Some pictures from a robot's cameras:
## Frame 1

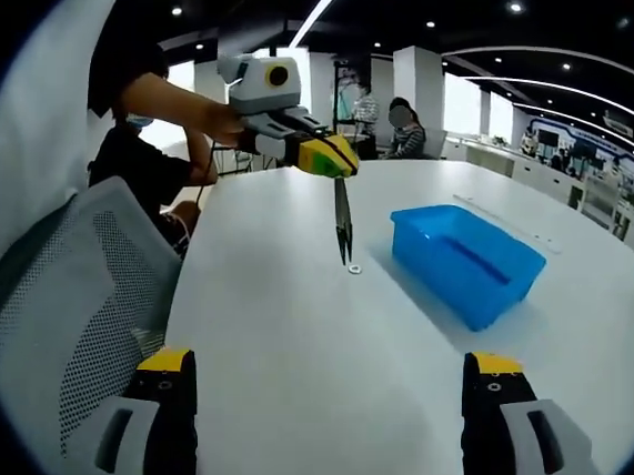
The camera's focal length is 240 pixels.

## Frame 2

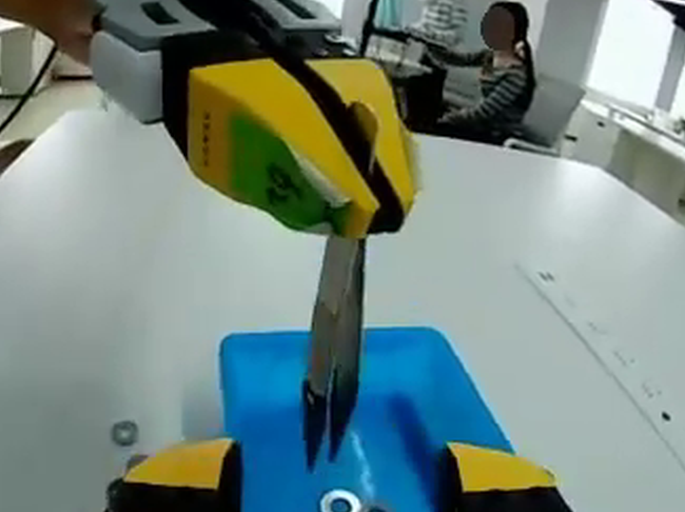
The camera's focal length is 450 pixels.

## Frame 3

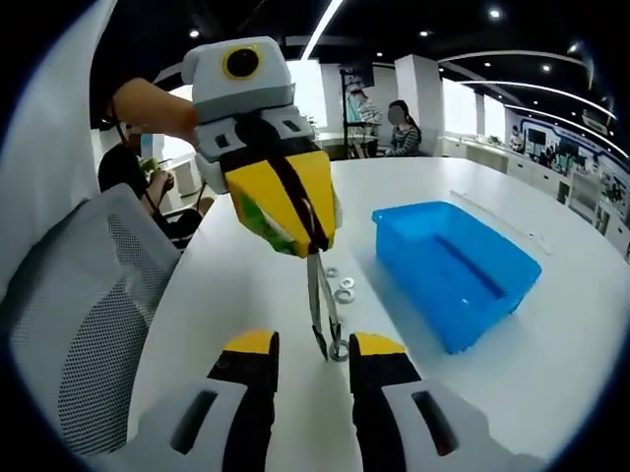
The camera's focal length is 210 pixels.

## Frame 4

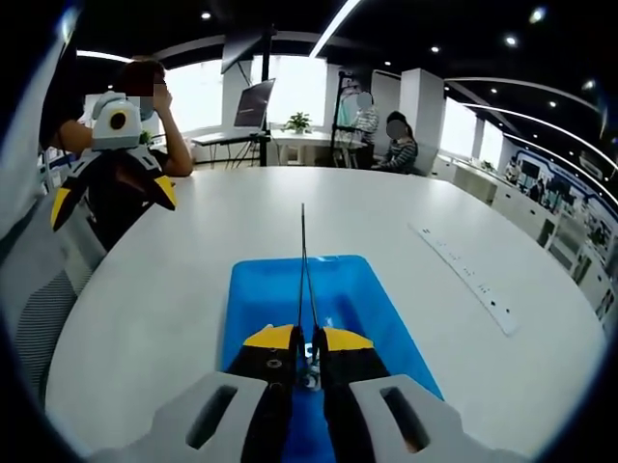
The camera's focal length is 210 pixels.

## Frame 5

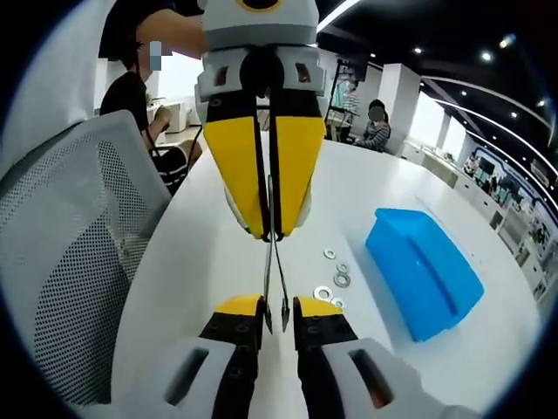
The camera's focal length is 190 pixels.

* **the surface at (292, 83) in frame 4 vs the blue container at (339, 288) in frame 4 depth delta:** 3140 mm
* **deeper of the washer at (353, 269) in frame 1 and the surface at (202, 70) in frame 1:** the surface at (202, 70) in frame 1
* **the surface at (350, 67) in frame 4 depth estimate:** 1393 mm
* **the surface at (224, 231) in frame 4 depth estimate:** 311 mm
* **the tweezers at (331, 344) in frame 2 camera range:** 110 mm
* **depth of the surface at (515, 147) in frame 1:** 4053 mm
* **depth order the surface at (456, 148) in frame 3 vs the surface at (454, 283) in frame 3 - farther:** the surface at (456, 148) in frame 3
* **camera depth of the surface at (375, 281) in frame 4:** 165 mm
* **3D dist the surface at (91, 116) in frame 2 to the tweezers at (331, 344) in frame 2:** 707 mm
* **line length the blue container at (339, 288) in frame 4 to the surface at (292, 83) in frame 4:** 4502 mm
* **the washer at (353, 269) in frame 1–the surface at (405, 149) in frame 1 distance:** 2030 mm
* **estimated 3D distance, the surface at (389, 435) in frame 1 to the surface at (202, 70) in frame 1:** 5053 mm
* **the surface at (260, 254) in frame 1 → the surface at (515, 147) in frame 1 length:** 6777 mm
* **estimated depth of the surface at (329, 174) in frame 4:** 666 mm
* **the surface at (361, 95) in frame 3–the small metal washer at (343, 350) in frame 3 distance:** 2149 mm
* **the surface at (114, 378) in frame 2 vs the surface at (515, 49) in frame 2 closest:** the surface at (114, 378) in frame 2
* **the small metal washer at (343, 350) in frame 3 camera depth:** 142 mm
